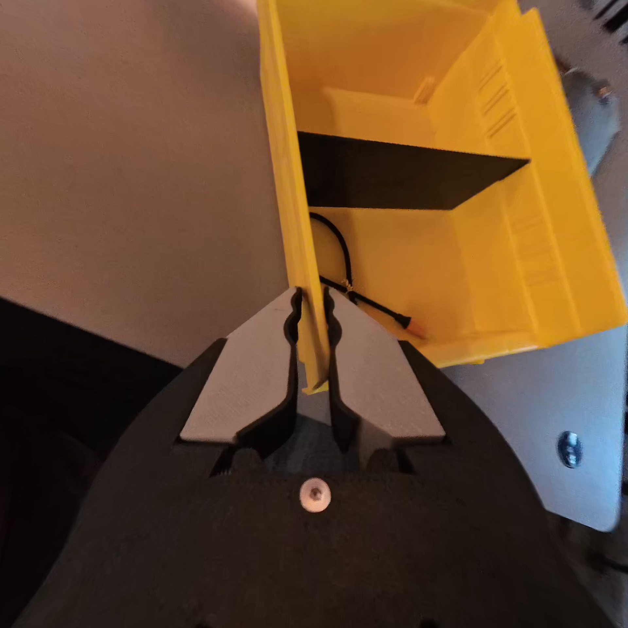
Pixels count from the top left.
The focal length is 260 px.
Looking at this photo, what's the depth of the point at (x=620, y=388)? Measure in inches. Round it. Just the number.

12

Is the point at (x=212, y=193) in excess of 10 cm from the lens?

Yes

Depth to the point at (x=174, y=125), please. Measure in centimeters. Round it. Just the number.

22

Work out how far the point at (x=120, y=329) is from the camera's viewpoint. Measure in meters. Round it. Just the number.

0.18

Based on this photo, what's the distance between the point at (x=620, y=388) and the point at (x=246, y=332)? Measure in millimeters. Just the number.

444

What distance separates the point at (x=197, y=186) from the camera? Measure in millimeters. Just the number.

214

